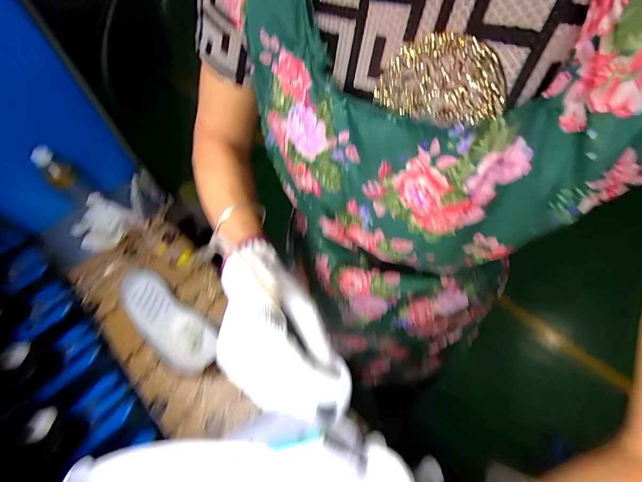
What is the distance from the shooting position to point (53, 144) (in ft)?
1.946

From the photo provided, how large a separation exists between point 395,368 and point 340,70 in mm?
459

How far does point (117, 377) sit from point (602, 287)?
1.351 m

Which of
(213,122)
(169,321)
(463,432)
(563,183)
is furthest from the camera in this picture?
(463,432)

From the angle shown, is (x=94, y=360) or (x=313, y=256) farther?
(x=94, y=360)

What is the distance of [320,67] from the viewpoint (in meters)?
0.193

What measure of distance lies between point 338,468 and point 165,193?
72.7 centimetres

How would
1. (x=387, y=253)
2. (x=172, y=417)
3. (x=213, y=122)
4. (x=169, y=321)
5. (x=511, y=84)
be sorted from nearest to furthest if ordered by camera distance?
(x=511, y=84)
(x=387, y=253)
(x=213, y=122)
(x=172, y=417)
(x=169, y=321)

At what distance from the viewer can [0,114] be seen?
53.2cm

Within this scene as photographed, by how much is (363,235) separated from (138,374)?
0.523 meters

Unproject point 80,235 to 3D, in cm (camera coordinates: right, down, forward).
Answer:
(-55.4, -1.2, 69.3)

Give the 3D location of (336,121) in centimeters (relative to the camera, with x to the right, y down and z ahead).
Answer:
(1.1, -8.1, 20.3)

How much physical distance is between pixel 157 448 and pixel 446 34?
0.390 metres

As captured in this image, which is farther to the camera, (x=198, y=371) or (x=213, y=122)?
(x=198, y=371)

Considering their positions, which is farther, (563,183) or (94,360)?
(94,360)

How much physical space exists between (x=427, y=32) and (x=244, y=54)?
180 mm

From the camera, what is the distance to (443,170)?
6.82 inches

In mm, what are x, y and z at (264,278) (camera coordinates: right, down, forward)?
(-49, 33, 265)

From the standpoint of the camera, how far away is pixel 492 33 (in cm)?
14.3

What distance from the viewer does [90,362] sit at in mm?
592

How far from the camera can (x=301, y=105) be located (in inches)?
8.51

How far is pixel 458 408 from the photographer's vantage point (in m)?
1.405

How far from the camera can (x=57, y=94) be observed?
2.312 ft
